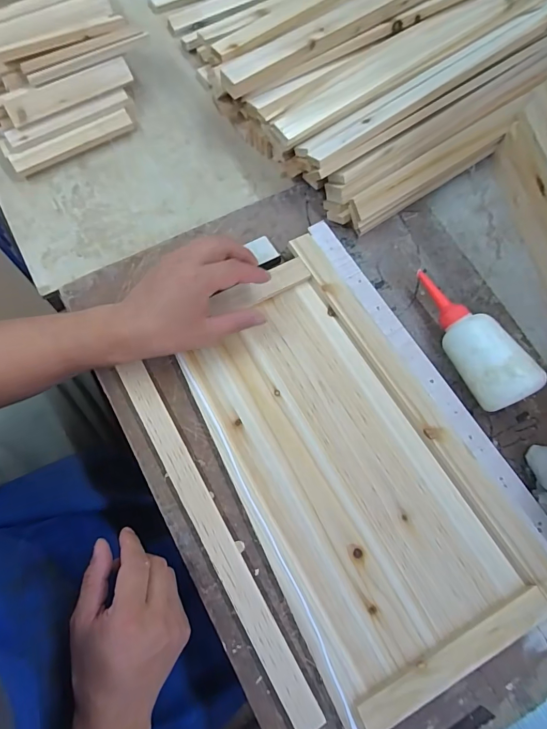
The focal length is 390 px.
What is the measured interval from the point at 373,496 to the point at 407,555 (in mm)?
61

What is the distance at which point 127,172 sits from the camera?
512 millimetres

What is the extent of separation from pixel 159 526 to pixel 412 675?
30.7 cm

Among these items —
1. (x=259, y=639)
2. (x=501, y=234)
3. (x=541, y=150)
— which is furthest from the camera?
(x=501, y=234)

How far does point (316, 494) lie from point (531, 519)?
0.691 feet

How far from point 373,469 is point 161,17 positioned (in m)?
0.692

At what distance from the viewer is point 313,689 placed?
331 millimetres

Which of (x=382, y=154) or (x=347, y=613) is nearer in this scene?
(x=347, y=613)

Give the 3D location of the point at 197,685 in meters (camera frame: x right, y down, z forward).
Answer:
(-0.084, 0.355, 0.400)

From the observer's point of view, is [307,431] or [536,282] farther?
[536,282]

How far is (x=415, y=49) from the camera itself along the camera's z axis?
20.36 inches

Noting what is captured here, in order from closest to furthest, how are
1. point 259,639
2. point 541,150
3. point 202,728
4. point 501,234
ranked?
point 259,639 < point 202,728 < point 541,150 < point 501,234

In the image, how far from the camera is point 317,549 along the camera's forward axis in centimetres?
36.8

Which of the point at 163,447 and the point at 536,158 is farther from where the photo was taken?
the point at 536,158

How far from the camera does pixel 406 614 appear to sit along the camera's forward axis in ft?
1.158

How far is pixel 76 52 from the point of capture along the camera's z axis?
487 millimetres

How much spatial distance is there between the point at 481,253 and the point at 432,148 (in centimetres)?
13.9

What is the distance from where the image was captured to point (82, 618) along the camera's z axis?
295 mm

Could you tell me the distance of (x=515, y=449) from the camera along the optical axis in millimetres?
427

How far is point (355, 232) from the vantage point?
0.500 meters

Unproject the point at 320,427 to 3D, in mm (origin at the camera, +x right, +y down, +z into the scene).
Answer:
(48, 69, 408)

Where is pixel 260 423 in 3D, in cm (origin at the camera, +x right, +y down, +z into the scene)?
(-1.4, 6.4, 40.3)

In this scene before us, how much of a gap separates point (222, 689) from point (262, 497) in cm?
22.9
